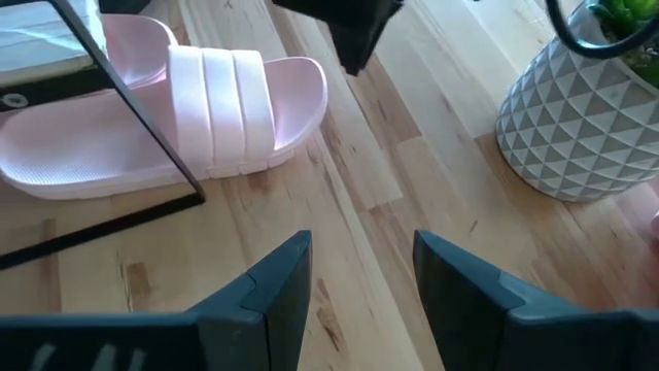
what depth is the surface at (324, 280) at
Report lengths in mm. 251 millimetres
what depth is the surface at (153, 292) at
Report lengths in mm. 239 millimetres
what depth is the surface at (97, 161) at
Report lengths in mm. 254 millimetres
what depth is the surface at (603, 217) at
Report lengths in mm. 289 millimetres
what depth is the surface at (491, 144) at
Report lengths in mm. 312 millimetres
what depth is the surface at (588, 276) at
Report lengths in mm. 266 millimetres
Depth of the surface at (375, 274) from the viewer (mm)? 256 millimetres
